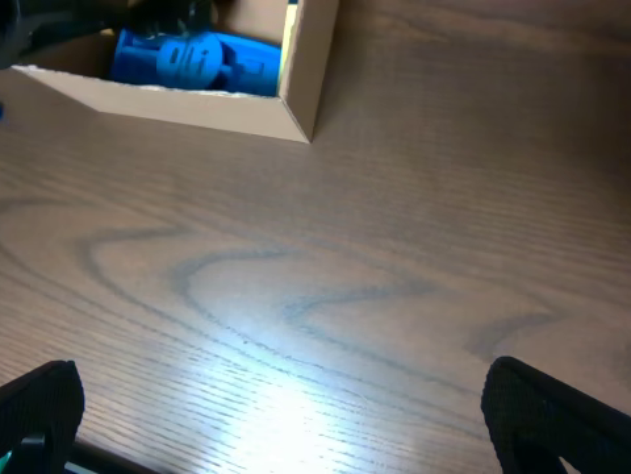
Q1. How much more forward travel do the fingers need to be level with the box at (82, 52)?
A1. 29.5cm

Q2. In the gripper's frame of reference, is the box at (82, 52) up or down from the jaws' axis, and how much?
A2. 6.4cm up

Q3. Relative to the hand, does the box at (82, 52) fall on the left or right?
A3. left

